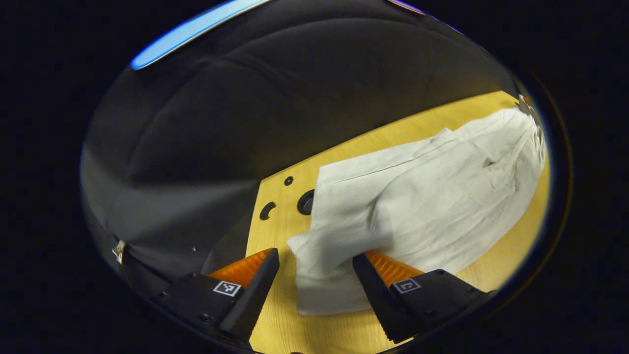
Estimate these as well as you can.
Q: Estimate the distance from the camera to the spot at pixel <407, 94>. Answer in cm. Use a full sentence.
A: From where the picture was taken, the spot at pixel <407, 94> is about 19.5 cm away.
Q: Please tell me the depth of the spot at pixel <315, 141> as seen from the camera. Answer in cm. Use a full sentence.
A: The distance from the camera to the spot at pixel <315, 141> comes out to 27.3 cm.
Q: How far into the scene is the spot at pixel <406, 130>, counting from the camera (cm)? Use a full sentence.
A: Relative to the camera, the spot at pixel <406, 130> sits at a depth of 24.5 cm.
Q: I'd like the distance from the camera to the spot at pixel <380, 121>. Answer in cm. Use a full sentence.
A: The spot at pixel <380, 121> is at a depth of 25.3 cm.
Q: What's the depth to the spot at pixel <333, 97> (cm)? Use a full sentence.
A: Looking through the camera, the spot at pixel <333, 97> is about 19.3 cm away.
